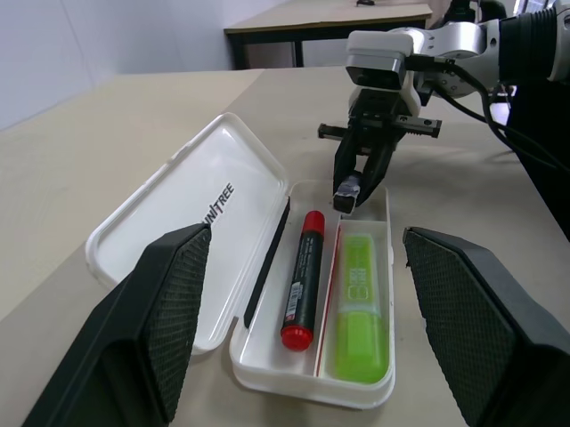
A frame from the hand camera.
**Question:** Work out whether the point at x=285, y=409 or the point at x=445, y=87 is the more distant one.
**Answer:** the point at x=445, y=87

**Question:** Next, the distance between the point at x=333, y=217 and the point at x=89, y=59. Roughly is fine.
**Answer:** 73 centimeters

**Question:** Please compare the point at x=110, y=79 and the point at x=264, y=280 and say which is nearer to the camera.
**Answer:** the point at x=264, y=280

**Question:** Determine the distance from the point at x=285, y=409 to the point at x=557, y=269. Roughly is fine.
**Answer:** 20 centimeters

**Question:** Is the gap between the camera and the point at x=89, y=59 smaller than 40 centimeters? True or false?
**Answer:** false

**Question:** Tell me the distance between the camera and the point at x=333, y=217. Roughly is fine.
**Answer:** 31 centimeters

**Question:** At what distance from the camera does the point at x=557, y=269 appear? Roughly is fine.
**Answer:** 24 centimeters

